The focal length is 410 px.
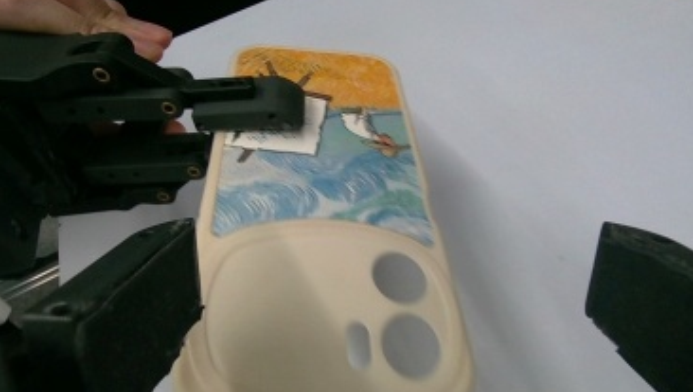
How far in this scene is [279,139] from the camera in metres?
0.159

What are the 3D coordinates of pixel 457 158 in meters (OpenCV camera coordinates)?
(0.071, -0.024, 0.263)

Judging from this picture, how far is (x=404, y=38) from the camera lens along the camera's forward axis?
362mm

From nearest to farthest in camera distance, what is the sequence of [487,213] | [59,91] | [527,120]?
[59,91]
[487,213]
[527,120]

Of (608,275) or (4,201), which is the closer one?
(608,275)

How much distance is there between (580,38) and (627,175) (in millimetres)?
139

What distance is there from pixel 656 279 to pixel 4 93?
0.185 m

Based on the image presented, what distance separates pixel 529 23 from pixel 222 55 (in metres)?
0.282

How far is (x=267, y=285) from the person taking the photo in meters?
0.123

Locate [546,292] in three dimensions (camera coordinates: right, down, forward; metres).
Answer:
(0.097, 0.047, 0.198)

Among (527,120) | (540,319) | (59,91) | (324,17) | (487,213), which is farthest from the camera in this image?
(324,17)

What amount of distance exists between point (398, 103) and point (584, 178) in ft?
0.425

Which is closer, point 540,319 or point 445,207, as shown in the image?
point 540,319

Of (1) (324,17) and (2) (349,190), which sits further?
(1) (324,17)

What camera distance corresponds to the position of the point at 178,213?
0.282 m

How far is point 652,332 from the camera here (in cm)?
7.2

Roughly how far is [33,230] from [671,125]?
0.338m

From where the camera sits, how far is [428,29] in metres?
0.365

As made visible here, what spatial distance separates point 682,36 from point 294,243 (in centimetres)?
33.1

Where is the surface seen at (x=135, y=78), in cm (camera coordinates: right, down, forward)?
(-7.3, -4.1, 14.4)

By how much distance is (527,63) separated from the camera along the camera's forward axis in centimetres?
30.8

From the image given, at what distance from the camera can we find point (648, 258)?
72 mm

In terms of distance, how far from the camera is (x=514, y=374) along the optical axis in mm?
178
